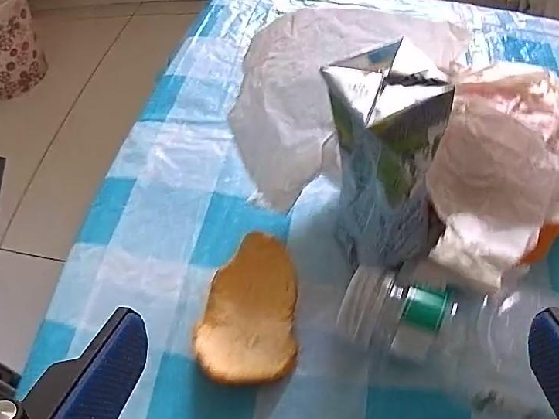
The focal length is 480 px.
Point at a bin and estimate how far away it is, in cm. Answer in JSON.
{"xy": [2, 36], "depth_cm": 87.8}
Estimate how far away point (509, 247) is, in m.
0.213
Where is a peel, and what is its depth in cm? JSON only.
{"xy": [250, 322], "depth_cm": 24.1}
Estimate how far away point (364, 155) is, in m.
0.207
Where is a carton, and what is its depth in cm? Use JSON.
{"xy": [385, 148], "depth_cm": 18.6}
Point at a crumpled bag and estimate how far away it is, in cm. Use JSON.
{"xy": [524, 156], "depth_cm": 22.7}
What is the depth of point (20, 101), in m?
0.986
